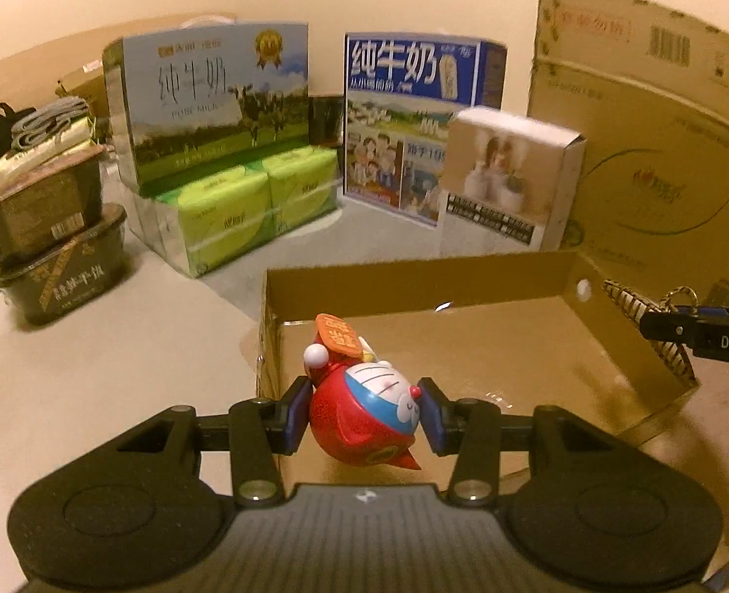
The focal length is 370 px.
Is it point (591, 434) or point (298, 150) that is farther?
point (298, 150)

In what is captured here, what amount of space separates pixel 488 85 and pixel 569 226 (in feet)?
0.713

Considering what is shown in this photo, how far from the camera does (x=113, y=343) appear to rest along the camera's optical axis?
0.308m

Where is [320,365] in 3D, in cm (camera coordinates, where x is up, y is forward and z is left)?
(-2.7, 14.0, 1.7)

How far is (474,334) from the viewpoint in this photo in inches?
13.40

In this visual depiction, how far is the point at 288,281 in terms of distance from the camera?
1.032ft

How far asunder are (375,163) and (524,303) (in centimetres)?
30.8

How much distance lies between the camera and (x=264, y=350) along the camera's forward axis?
0.754 feet

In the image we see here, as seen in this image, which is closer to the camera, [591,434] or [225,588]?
[225,588]

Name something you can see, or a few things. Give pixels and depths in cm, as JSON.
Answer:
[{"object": "milk carton", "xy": [209, 112], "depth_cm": 37.7}, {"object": "shallow cardboard tray", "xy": [425, 284], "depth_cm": 34.5}]

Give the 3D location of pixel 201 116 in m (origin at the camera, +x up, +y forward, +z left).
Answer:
(0.217, 0.372, 0.197)

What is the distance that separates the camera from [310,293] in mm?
327

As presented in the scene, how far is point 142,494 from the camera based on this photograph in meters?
0.051

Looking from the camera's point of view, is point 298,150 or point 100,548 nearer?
point 100,548

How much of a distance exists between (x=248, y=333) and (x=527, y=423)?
0.287 metres

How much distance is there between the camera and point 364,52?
44.5cm

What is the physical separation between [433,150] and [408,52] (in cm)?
14.3

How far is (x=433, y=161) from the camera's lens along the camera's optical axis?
0.473 meters
